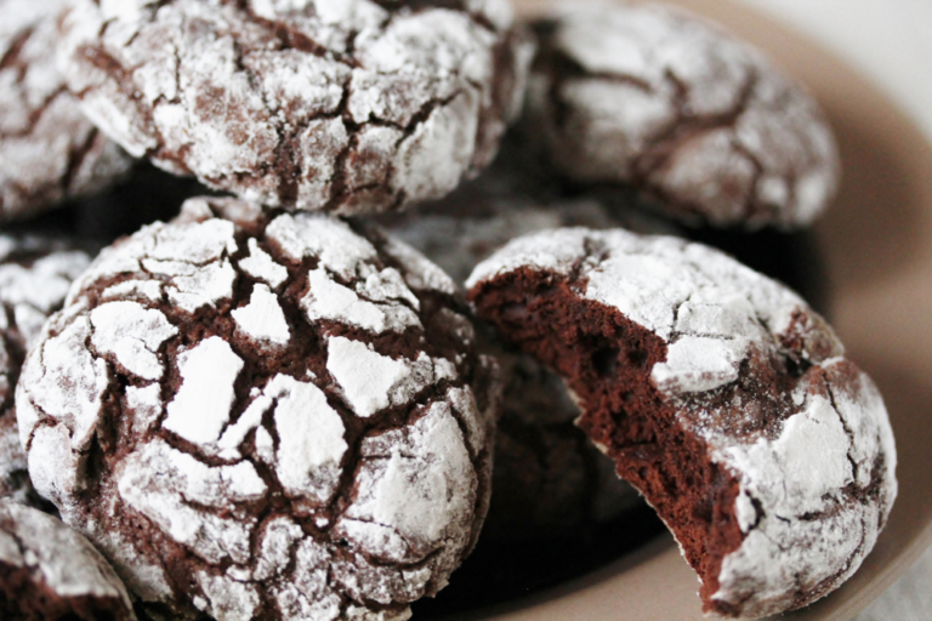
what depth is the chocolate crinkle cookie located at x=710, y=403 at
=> 11.2 cm
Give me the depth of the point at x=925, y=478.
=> 12.4 cm
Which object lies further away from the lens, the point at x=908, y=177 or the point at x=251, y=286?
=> the point at x=908, y=177
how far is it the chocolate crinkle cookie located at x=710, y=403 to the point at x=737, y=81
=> 6.5 cm
